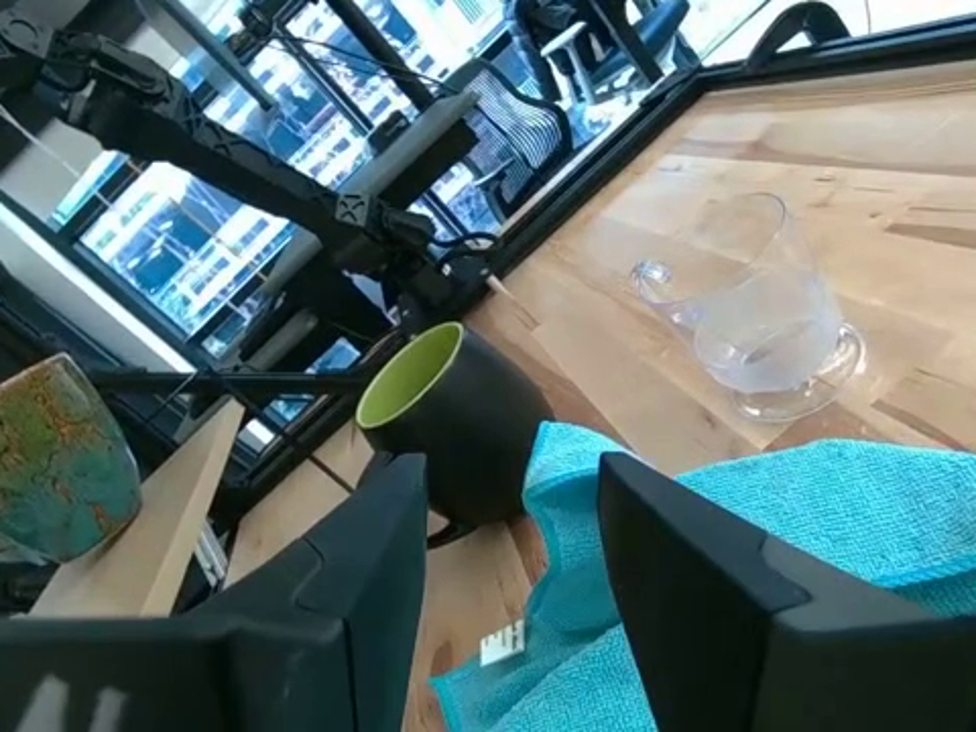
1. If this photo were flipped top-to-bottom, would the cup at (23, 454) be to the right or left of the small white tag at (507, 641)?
Left.
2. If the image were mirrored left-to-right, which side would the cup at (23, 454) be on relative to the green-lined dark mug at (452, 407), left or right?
Right.
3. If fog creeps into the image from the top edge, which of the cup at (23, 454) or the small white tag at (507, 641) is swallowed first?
The cup.
